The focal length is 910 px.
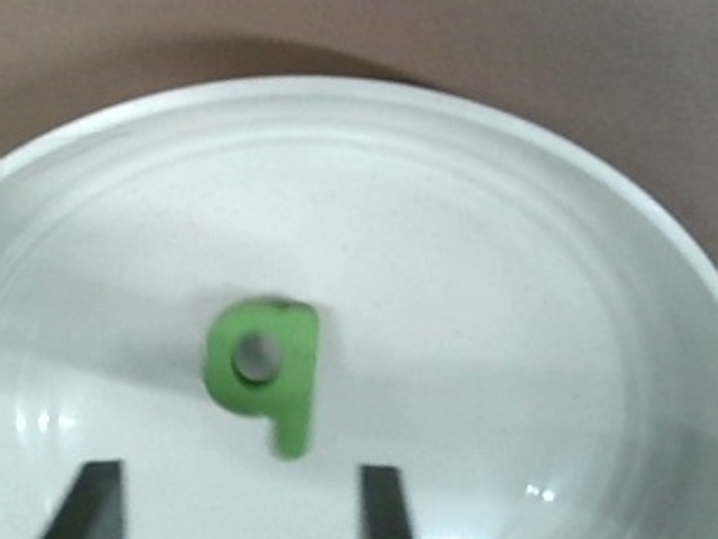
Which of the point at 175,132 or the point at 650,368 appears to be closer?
the point at 175,132

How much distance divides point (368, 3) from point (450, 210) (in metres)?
0.044

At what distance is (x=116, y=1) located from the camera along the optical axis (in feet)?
0.544

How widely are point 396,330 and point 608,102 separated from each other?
65mm

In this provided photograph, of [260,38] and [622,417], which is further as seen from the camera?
[622,417]

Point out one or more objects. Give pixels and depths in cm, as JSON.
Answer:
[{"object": "beige plate", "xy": [582, 302], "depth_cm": 19.6}]

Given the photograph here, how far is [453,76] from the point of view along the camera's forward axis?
0.178 metres

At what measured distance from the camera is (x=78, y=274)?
18.5 centimetres

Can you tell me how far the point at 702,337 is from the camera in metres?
0.189

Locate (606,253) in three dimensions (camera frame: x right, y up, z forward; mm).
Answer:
(49, 4, 184)

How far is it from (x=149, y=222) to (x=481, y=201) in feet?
0.217

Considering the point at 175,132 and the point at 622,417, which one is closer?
the point at 175,132

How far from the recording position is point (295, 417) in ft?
0.651

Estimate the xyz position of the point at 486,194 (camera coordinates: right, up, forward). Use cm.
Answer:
(2.5, 1.5, 18.0)

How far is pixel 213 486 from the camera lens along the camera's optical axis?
218 millimetres

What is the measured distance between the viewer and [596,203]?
0.573ft

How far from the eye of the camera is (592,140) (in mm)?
187

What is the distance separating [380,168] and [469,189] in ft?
0.059
